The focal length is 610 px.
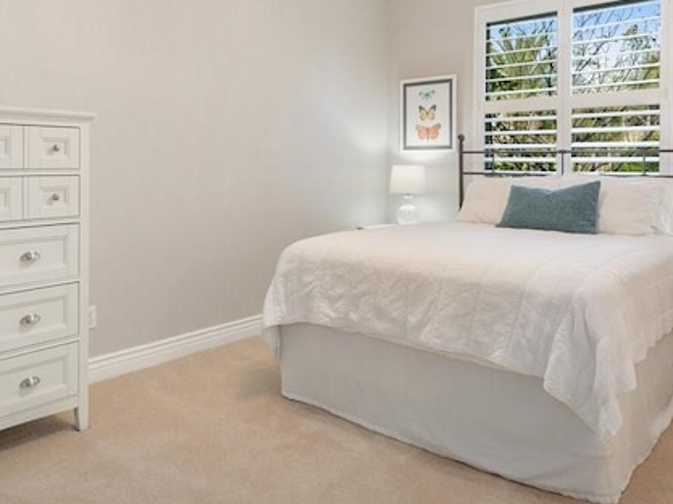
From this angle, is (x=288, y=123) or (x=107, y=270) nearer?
(x=107, y=270)

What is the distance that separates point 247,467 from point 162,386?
954mm

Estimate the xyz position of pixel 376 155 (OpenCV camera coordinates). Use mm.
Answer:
(324, -786, 4911)

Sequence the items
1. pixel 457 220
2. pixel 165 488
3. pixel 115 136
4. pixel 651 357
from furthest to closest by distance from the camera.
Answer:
1. pixel 457 220
2. pixel 115 136
3. pixel 651 357
4. pixel 165 488

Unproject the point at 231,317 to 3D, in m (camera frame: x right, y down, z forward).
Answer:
(-0.66, 0.41, 3.84)

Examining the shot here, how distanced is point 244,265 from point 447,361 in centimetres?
186

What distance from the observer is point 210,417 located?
8.78 feet

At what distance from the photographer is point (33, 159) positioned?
87.4 inches

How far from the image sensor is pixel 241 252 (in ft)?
12.6

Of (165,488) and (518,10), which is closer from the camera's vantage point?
(165,488)

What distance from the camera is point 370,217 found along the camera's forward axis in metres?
4.91

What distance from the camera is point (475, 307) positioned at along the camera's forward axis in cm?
219

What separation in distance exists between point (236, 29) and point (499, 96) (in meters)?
1.96

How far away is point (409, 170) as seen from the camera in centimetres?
458

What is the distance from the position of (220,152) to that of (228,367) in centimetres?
126

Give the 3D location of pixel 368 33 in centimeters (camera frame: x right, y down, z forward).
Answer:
(26, -174, 472)

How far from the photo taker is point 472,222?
12.4ft

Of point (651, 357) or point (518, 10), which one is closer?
point (651, 357)

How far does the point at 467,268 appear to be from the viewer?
2.28 meters

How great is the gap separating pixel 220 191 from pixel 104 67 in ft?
3.30

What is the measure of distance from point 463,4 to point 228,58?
6.38 feet

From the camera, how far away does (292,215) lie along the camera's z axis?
4183 millimetres

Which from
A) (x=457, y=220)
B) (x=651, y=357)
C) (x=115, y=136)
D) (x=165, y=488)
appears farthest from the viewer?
(x=457, y=220)
